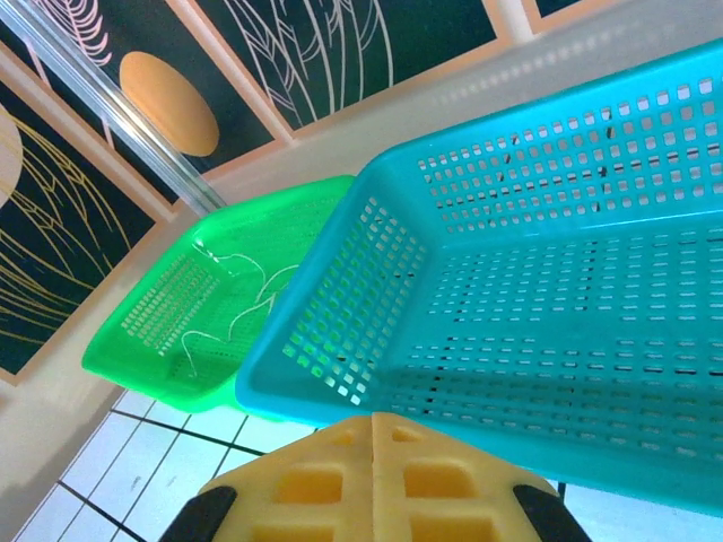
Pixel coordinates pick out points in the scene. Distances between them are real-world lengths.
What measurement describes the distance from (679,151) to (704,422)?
0.17 m

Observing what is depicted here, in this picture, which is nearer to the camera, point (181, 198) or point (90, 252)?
point (90, 252)

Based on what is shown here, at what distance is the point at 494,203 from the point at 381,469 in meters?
0.34

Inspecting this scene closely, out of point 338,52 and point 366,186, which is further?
point 338,52

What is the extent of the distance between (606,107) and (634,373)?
6.75 inches

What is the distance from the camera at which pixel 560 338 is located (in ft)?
0.99

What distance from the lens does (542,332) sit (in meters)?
0.31

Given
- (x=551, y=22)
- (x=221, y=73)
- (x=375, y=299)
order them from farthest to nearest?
(x=221, y=73)
(x=551, y=22)
(x=375, y=299)

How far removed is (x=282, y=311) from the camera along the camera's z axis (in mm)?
323

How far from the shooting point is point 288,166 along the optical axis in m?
0.70

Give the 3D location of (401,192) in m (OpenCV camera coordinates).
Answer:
(0.037, -0.076, 0.409)

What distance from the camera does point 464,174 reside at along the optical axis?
37.6 cm

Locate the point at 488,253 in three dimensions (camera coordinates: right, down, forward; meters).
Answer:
(0.113, -0.020, 0.397)

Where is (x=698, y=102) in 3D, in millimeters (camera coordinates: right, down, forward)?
(203, -105, 266)

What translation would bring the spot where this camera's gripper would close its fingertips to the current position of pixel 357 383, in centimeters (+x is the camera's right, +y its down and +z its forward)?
(-0.5, 4.9, 25.3)

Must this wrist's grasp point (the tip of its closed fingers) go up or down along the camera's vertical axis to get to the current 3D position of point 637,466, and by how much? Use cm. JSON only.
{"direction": "down", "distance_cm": 2.5}

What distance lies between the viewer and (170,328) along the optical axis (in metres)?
0.62

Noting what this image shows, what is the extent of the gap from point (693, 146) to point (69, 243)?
76.6cm

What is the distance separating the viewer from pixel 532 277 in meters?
0.35

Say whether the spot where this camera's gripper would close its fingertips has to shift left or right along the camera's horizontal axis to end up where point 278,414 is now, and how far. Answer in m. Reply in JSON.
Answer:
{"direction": "left", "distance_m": 0.048}

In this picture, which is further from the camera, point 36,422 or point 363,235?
point 36,422

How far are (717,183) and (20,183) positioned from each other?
804mm

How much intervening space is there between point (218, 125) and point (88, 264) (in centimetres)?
29.7

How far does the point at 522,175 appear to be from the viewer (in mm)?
350

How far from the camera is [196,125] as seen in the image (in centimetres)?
71.0

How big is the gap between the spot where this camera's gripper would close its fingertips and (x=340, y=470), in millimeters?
24

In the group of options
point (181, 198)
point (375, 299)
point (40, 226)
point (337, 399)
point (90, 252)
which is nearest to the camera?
point (337, 399)
